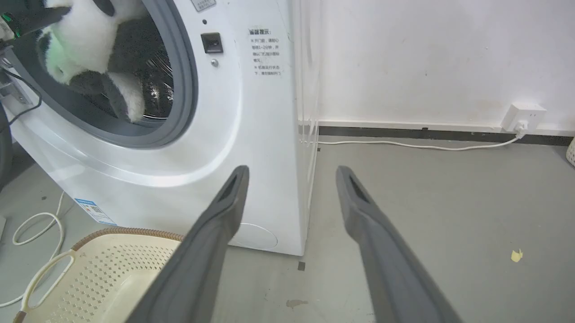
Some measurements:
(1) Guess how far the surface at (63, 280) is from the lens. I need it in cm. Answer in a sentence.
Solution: In this image, the depth of the surface at (63, 280) is roughly 41.2 centimeters.
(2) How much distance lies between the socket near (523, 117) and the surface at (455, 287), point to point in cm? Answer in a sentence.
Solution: The socket near (523, 117) and the surface at (455, 287) sit about 64.3 centimeters from each other.
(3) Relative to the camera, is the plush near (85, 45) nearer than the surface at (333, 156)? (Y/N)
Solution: Y
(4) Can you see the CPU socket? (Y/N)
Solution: N
